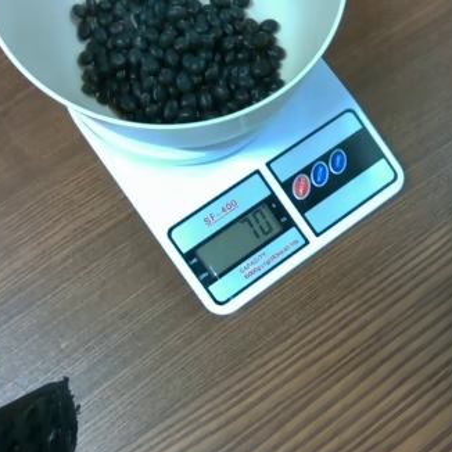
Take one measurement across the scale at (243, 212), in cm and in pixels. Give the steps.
Real span ~ 14.9 cm
Edges: (144, 219), (338, 81)
Apparent span = sqrt((338 - 144)**2 + (219 - 81)**2) = 238 px
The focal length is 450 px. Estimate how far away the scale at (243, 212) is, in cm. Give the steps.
Distance = focal length * real span / apparent span = 450 * 14.9 / 238 = 28.2 cm
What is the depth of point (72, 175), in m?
0.287
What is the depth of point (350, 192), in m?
0.283
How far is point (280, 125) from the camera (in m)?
0.280
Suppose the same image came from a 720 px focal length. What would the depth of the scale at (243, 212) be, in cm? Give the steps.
Distance = focal length * real span / apparent span = 720 * 14.9 / 238 = 45.1 cm
